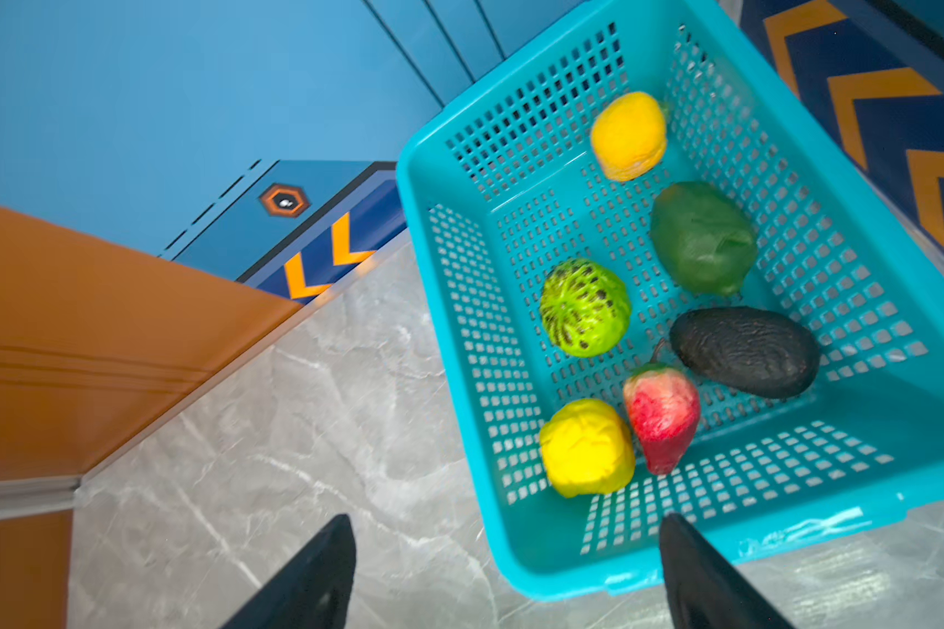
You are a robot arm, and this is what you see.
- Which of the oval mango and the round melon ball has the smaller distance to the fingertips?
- The round melon ball
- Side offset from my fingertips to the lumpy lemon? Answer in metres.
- Right 0.056m
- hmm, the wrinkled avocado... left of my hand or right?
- Right
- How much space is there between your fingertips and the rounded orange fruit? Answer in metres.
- About 0.299m
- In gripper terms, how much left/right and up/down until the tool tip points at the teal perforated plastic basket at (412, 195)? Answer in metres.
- Left 0.078m; up 0.033m
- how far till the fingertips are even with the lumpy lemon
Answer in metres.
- About 0.130m
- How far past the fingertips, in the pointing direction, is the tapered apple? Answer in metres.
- About 0.132m
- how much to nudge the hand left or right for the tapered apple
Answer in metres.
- Right 0.105m
